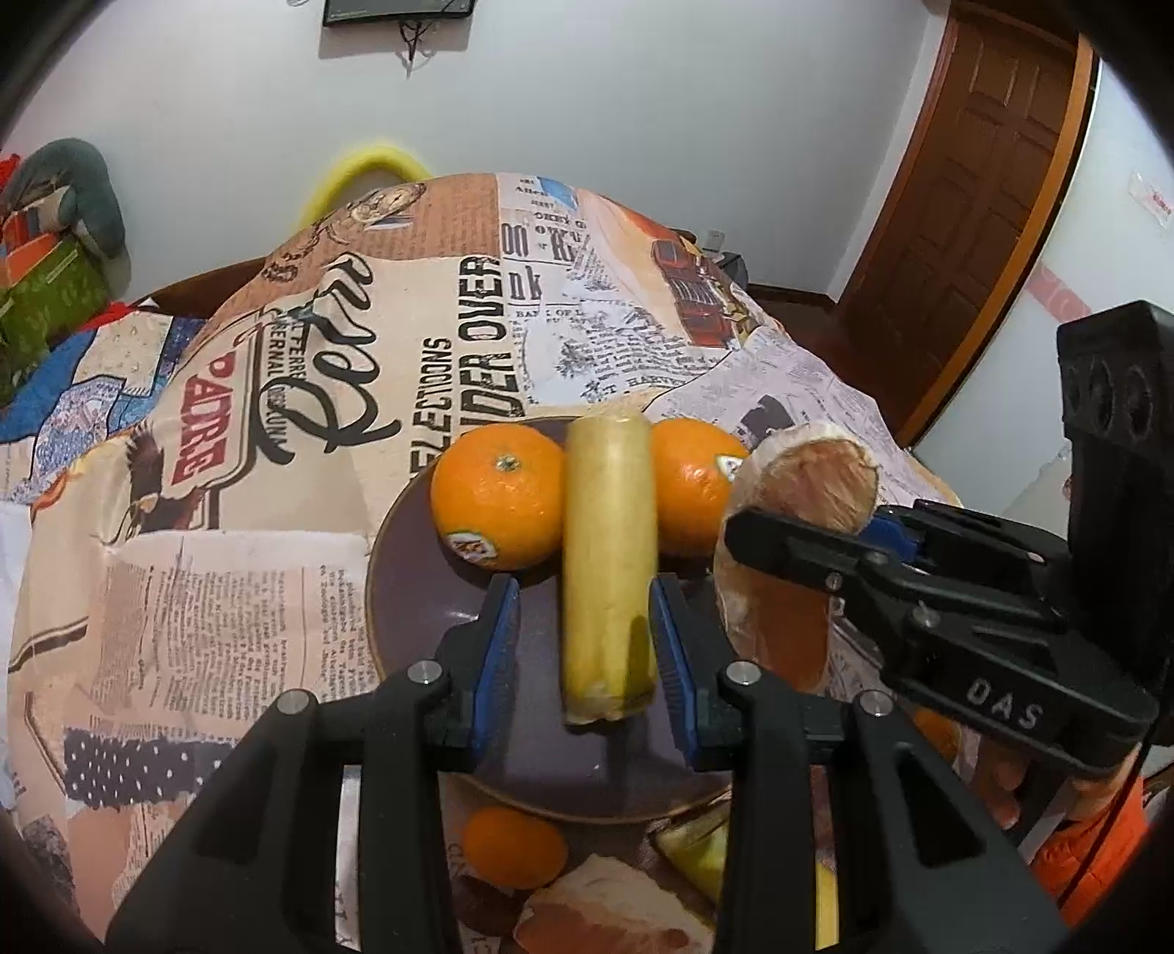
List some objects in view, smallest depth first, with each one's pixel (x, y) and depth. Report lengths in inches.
1. orange fruit: [505, 847]; 3.9 in
2. yellow cylindrical food: [608, 663]; 5.4 in
3. dark purple plate: [631, 770]; 5.5 in
4. orange fruit: [497, 492]; 6.5 in
5. orange fruit: [695, 462]; 7.1 in

